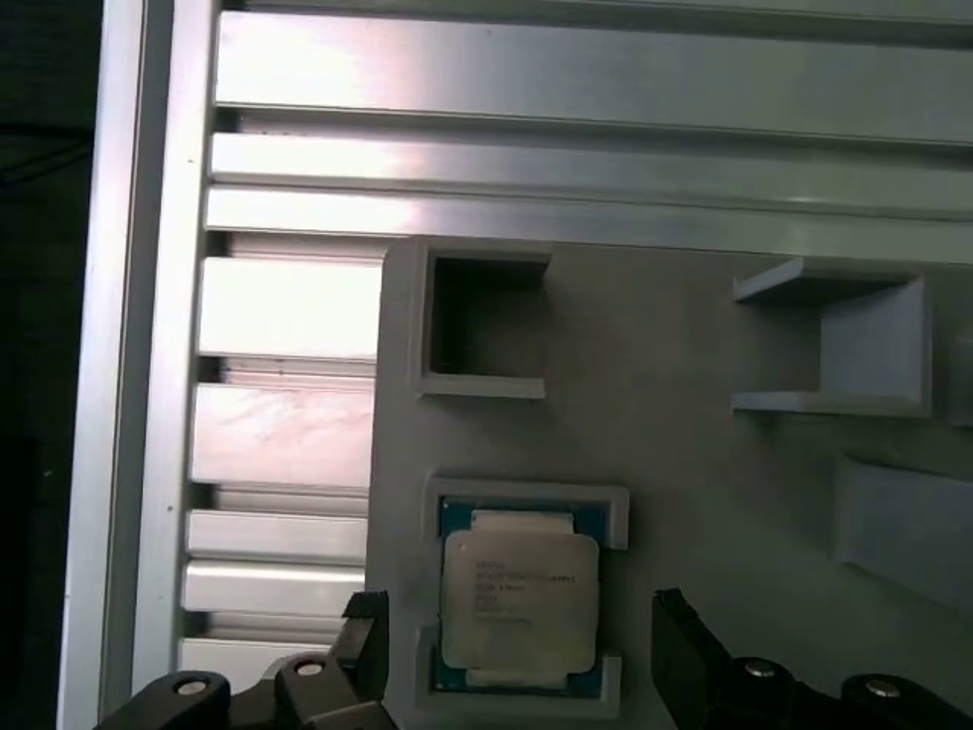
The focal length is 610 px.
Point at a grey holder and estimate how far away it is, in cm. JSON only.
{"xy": [876, 327], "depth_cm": 15.8}
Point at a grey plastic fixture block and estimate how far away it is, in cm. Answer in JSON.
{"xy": [903, 523], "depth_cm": 15.6}
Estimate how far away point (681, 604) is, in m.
0.14
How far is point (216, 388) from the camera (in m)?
0.19
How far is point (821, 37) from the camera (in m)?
0.20
